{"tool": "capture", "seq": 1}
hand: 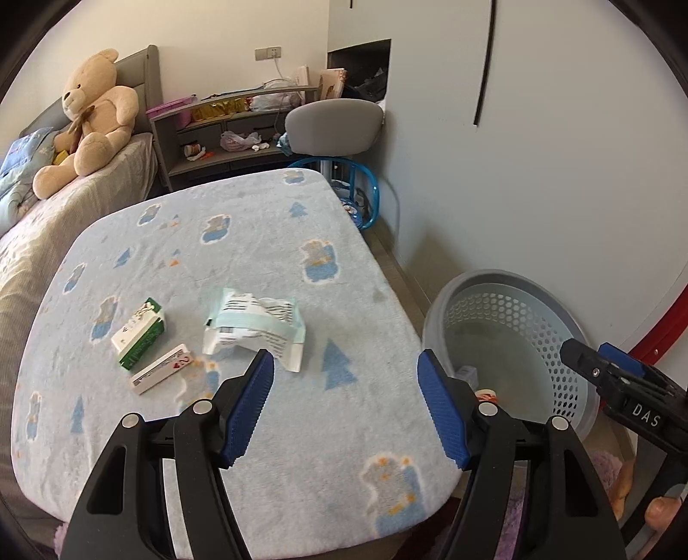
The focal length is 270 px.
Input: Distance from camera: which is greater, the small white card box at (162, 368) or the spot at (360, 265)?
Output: The spot at (360, 265).
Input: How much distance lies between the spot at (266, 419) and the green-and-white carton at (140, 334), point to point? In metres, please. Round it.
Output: 0.17 m.
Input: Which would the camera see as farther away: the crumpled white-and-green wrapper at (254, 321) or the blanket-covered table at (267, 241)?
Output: The blanket-covered table.
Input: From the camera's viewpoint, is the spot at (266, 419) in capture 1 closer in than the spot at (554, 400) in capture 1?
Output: Yes.
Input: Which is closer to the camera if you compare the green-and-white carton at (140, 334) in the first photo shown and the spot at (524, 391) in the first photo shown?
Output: The green-and-white carton at (140, 334) in the first photo shown.
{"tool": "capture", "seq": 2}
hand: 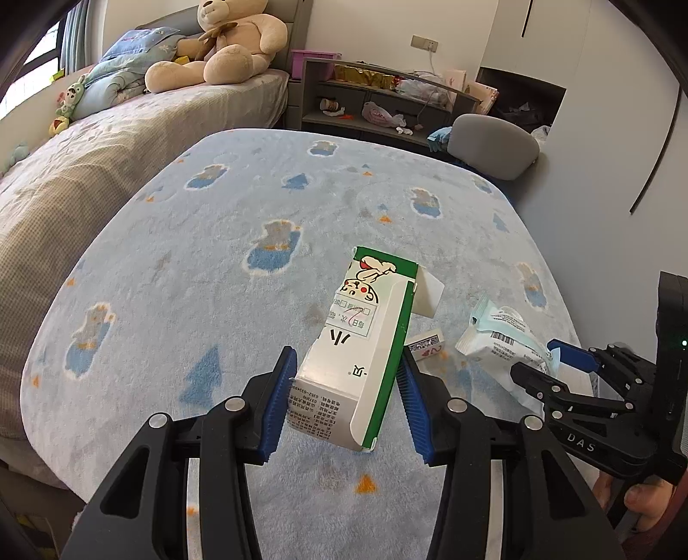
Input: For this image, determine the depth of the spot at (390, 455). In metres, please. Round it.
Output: 0.16 m.
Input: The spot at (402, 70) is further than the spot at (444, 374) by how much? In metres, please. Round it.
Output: 0.96 m.
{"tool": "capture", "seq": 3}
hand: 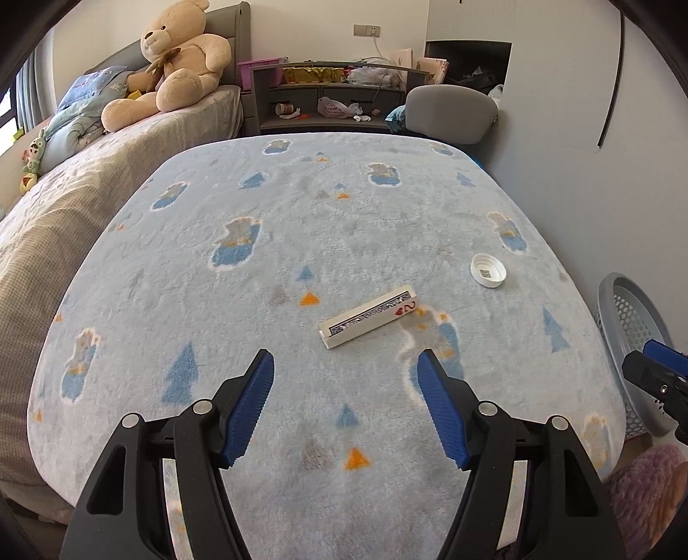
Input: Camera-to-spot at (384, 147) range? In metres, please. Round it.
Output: 0.46 m.
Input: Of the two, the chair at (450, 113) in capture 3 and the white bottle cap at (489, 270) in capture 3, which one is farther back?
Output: The chair.
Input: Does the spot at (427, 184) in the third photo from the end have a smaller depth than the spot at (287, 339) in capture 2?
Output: No.
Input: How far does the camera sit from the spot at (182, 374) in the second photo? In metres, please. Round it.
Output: 0.17 m.
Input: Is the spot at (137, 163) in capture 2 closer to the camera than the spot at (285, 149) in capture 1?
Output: Yes.
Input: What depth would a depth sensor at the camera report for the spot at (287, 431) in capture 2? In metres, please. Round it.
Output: 0.16 m.
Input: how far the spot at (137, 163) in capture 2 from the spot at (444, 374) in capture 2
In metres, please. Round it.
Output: 0.67 m.
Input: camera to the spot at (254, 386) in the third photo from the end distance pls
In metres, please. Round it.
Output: 0.09 m.
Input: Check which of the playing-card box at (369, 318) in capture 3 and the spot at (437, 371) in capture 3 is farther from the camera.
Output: The playing-card box at (369, 318) in capture 3.
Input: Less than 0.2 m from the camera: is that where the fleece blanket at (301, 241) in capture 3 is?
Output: No.
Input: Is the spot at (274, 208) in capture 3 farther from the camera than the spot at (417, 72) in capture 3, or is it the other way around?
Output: The spot at (417, 72) in capture 3.
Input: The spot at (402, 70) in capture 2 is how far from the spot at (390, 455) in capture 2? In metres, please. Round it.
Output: 1.83 m.
